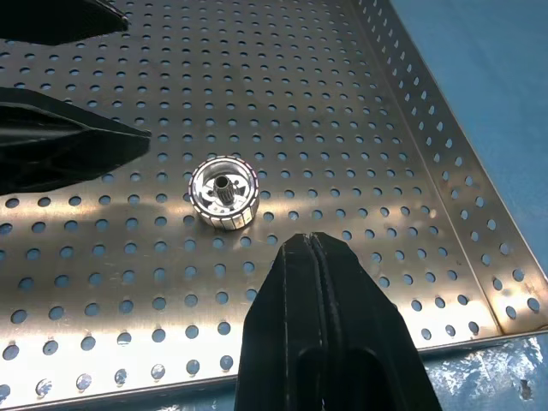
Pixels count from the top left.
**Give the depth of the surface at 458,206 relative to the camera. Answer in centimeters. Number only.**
25.1

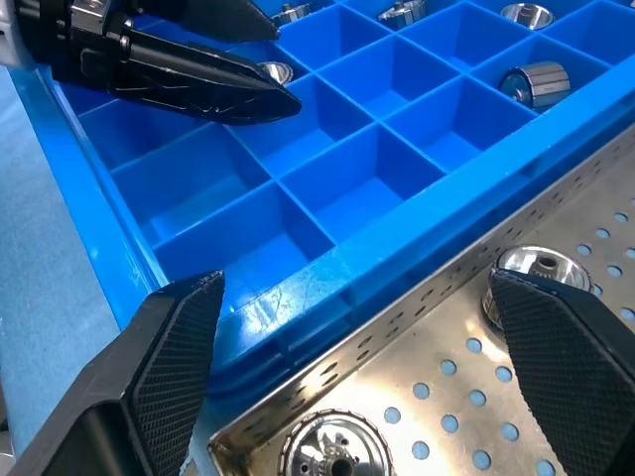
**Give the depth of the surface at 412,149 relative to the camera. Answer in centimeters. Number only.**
16.9

